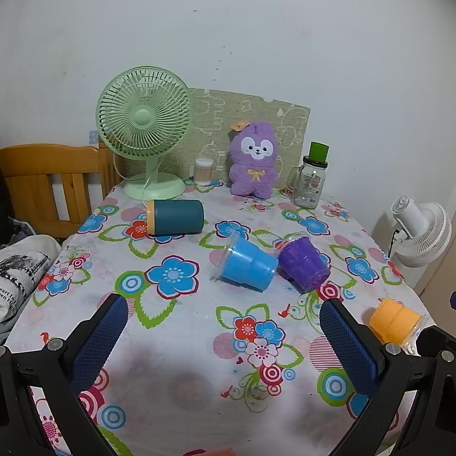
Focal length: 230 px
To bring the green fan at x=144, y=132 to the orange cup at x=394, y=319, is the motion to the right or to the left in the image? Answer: right
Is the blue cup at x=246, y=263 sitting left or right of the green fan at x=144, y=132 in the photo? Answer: right
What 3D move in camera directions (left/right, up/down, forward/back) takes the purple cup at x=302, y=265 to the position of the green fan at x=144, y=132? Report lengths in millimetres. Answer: 288 to the left, 262 up and 106 forward
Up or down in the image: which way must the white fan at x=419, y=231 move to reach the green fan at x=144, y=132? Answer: up
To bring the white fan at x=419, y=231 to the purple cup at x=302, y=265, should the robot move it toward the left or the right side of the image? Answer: left
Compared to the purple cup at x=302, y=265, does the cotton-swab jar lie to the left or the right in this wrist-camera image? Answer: left
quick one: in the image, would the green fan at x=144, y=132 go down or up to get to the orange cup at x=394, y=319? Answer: down
